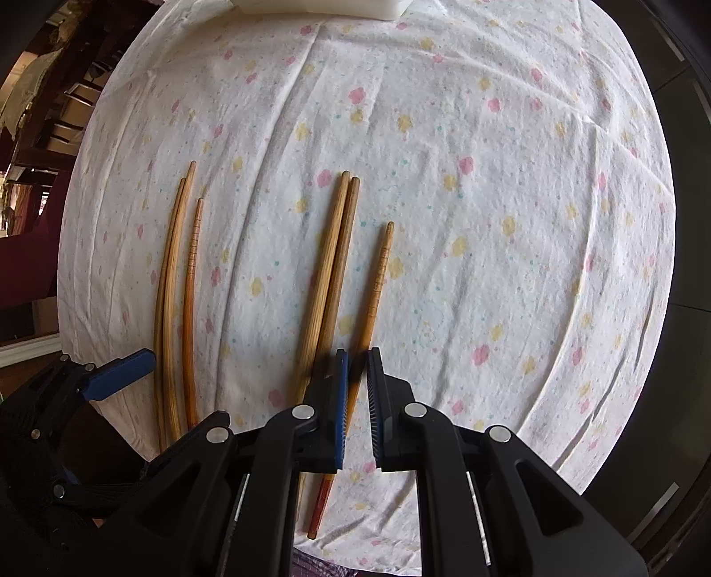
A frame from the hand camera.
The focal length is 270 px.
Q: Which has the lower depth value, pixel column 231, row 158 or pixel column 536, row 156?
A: pixel column 536, row 156
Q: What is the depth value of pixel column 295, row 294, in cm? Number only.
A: 13.3
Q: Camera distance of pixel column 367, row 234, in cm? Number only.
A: 12.3
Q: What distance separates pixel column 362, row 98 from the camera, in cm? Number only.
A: 11.5
